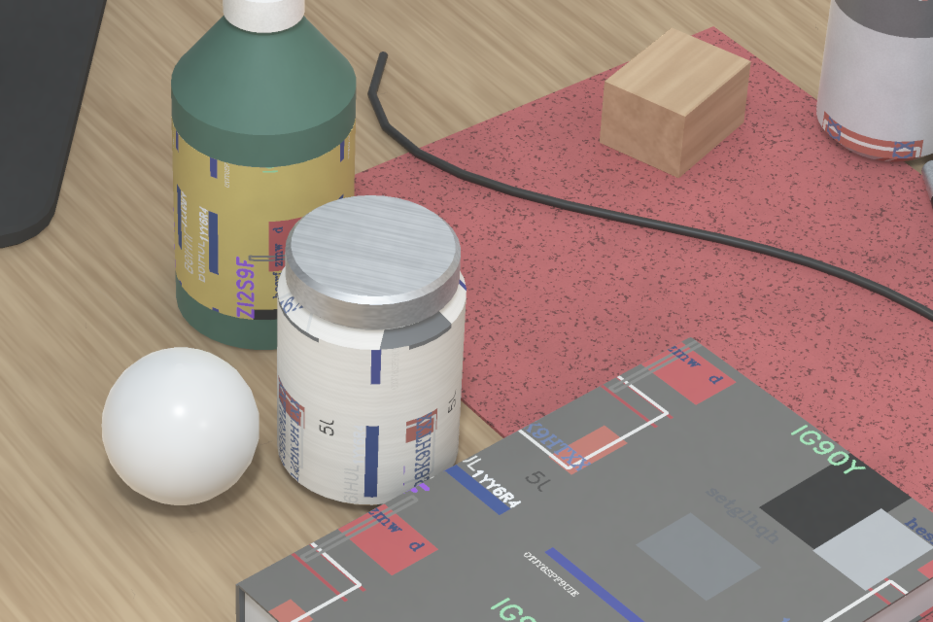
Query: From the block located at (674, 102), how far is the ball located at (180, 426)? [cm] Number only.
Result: 29.3
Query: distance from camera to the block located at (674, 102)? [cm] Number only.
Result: 127.9
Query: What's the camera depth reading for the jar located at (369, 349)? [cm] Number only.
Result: 107.8
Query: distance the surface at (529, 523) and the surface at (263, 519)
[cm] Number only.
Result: 9.9
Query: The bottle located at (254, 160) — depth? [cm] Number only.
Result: 113.9
